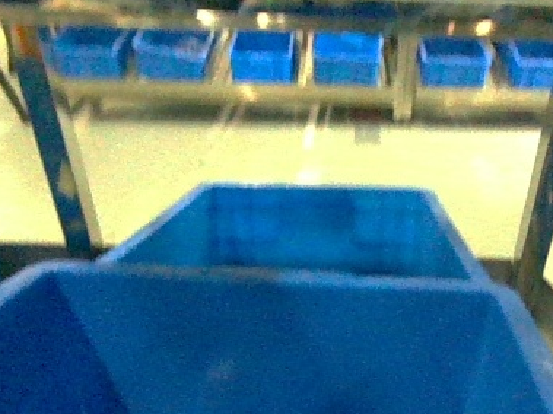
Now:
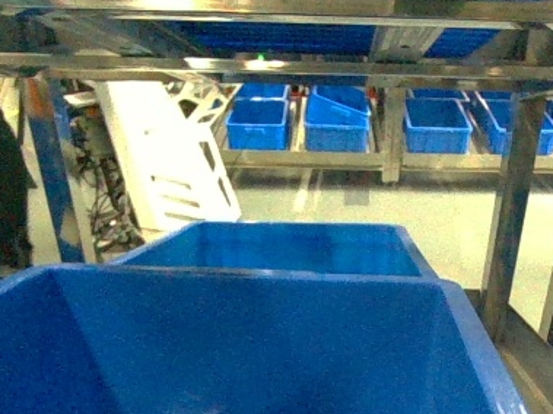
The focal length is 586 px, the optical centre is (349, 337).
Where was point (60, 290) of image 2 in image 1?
[64, 296]
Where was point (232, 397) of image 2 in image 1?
[256, 407]
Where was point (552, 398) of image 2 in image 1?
out of view
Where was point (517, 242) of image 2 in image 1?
out of view
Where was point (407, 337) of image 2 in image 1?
[453, 348]
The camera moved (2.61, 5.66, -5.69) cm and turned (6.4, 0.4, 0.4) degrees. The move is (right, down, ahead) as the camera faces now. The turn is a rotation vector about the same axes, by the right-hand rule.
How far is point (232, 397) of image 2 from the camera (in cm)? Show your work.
In image 1: (256, 407)
Lens distortion: small
With the camera's turn undone = (256, 407) rotated by (-6.4, -0.4, -0.4) degrees = (251, 475)
Shift in y = 475 - 397 = 78 px
Pixels from centre = 475 - 337 = 138 px
Depth = (focal length * move down - pixels from centre * move ahead) / shift = (586 * 5.66 - 138 * (-5.69)) / 78 = (3316.76 - (-785.22)) / 78 = 4101.98 / 78 = 52.6 cm
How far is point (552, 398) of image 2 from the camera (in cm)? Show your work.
In image 1: out of view, so can't triangulate
Estimated depth ≈ 71.5 cm
